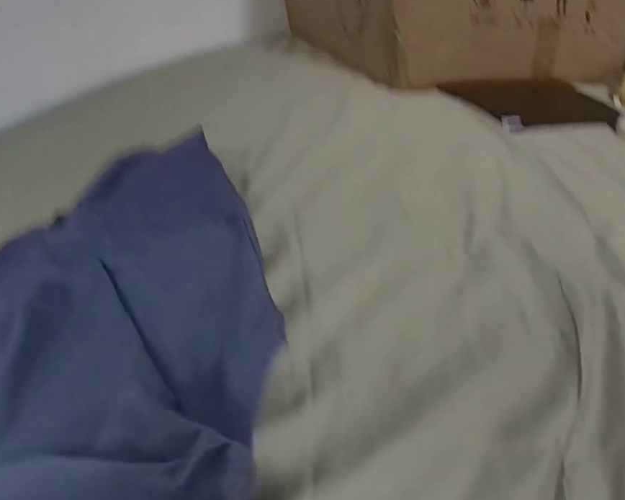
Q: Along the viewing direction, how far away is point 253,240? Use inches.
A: 12.2 in.
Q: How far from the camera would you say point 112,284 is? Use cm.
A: 27.1 cm.
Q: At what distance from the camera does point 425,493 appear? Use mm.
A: 177 mm.
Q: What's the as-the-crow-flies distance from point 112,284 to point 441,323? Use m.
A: 0.230 m.
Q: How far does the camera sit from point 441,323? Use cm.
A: 25.7 cm.
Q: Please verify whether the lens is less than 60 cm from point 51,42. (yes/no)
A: No.
